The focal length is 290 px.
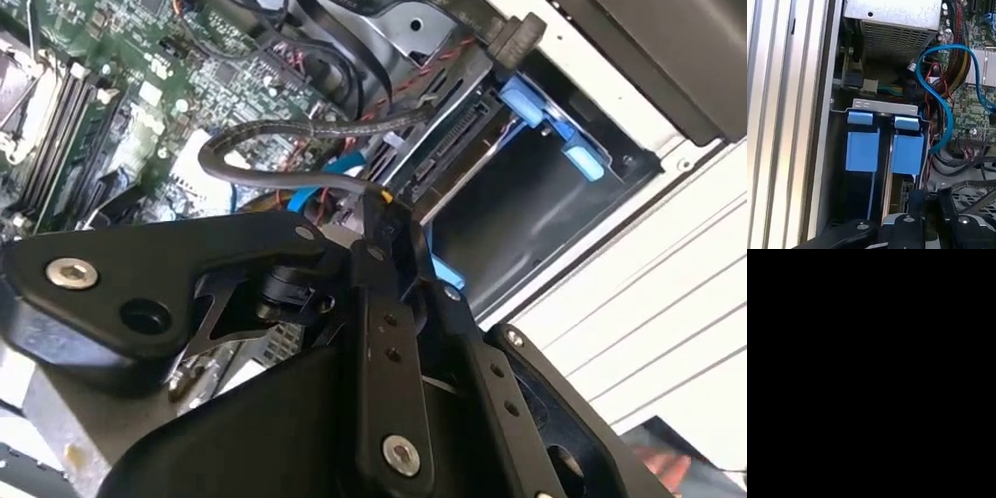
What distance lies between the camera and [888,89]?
0.261m

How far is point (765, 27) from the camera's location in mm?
339

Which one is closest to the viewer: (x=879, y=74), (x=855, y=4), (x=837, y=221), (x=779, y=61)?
(x=855, y=4)

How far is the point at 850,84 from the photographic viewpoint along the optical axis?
20.9 centimetres

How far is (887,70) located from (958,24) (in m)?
0.094

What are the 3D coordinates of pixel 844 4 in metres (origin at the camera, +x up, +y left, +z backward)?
(0.077, 0.017, -0.182)

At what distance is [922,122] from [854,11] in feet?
0.278

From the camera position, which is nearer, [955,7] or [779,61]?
[955,7]

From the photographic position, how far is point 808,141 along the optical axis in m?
0.345

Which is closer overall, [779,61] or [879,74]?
[879,74]

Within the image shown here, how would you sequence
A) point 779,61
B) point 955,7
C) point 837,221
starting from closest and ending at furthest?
point 955,7
point 837,221
point 779,61

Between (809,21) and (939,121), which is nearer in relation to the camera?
(939,121)

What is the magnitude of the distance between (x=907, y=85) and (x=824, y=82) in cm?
11.8

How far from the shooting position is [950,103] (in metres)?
0.328

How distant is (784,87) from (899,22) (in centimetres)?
20.1

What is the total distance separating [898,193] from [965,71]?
136 mm

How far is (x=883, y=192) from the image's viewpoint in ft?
0.682

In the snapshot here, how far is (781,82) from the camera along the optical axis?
1.123ft

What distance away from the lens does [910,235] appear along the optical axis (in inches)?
3.82

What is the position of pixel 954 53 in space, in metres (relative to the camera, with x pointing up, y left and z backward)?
(0.067, -0.079, -0.262)

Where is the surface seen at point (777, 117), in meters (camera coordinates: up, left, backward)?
(0.009, 0.107, -0.343)

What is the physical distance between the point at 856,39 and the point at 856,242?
160 millimetres

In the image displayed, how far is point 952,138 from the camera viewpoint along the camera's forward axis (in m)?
0.331
